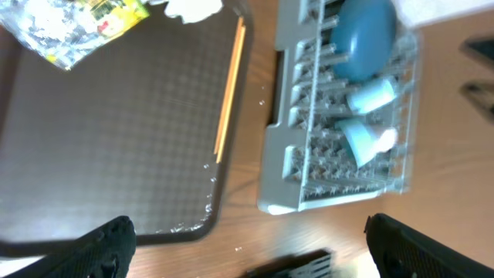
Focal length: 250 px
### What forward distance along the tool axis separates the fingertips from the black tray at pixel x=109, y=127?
around 222mm

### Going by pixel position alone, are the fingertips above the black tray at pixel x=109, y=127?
no

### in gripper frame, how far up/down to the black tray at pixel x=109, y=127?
down 55mm

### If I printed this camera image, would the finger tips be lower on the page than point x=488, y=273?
no

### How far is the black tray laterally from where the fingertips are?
left 179mm

